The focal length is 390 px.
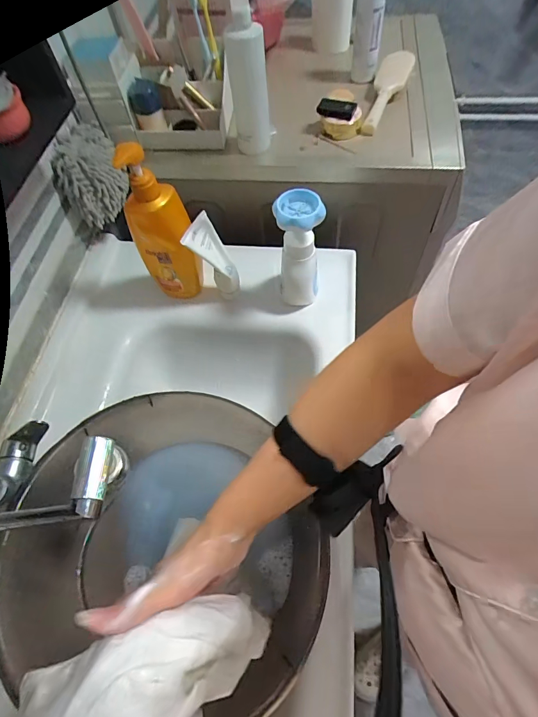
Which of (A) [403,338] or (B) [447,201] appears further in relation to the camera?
(B) [447,201]

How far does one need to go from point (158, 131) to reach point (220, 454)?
561 mm

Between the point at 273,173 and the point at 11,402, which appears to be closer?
the point at 11,402

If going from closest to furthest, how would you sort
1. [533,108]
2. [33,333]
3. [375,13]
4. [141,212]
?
[141,212] → [33,333] → [375,13] → [533,108]

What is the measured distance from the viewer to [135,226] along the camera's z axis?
0.55m

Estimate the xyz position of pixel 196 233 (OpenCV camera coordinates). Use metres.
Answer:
(-0.109, -0.189, 0.580)

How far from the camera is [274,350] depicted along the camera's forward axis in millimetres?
694

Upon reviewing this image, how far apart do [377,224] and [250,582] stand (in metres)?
0.67

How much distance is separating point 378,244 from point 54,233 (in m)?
0.61

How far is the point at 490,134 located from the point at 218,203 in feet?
5.21

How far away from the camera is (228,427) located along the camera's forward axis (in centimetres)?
59.5

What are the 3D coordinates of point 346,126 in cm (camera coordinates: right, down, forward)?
(13.5, -40.5, 67.3)

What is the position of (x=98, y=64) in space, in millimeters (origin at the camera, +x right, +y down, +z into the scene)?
(-260, -449, 589)

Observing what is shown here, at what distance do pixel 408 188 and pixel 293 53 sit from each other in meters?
0.39

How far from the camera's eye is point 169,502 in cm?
59.9

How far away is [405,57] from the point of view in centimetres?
70.6

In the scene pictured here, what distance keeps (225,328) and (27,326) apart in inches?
12.02

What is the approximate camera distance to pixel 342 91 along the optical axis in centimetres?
75.5

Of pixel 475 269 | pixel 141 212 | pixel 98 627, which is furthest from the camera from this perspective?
pixel 141 212

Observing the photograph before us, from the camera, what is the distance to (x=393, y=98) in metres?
0.71

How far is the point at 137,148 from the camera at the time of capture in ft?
1.56

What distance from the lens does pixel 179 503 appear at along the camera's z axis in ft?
1.98

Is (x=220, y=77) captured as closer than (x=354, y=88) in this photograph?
Yes
